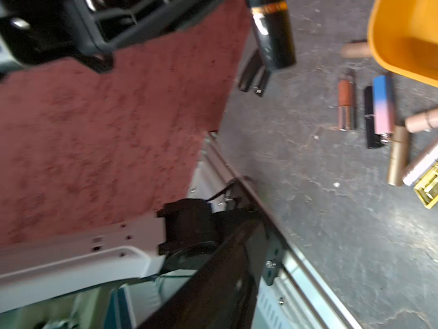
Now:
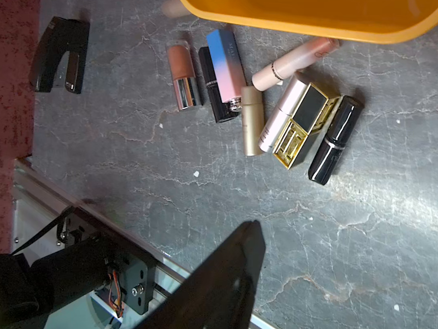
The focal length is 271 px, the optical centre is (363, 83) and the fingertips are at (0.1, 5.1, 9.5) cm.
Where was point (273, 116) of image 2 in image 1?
[420, 157]
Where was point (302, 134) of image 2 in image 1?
out of view
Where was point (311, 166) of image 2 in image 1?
out of view
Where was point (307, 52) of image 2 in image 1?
out of view
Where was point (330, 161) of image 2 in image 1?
out of view
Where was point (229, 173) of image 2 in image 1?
[364, 193]
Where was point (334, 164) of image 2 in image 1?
out of view
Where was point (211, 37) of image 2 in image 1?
[377, 80]
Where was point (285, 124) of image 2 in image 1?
[431, 168]
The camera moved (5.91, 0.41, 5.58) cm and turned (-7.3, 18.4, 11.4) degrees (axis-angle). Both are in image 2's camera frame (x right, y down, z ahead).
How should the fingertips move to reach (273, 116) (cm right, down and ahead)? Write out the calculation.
In image 1: (420, 157)
Lens distortion: small
With the camera's turn undone = (420, 157) rotated by (7.3, -18.4, -11.4) degrees = (342, 116)
Parallax in x = 342 - 273 = 69 px
Pixels from centre = 342 - 363 = -21 px
Depth = (focal length * move right - pixels from centre * move ahead) / parallax = (271 * 5.91 - (-21) * 5.58) / 69 = (1601.61 - (-117.18)) / 69 = 1718.79 / 69 = 24.9 cm
Right of the camera: about -8.2 cm
Down from the camera: about 2.8 cm
Offset = (right, down, depth) - fingertips = (-8.2, 2.8, 24.9) - (0.1, 5.1, 9.5) = (-8.3, -2.3, 15.4) cm
Is that point where the fingertips would close? no
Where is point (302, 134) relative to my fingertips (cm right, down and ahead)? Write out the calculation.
In image 1: out of view, so can't triangulate
Estimated depth: about 23.9 cm
Right of the camera: about -5.4 cm
Down from the camera: about 4.2 cm
Offset = (right, down, depth) - fingertips = (-5.4, 4.2, 23.9) - (0.1, 5.1, 9.5) = (-5.5, -0.9, 14.4) cm
Is that point where the fingertips would close? no
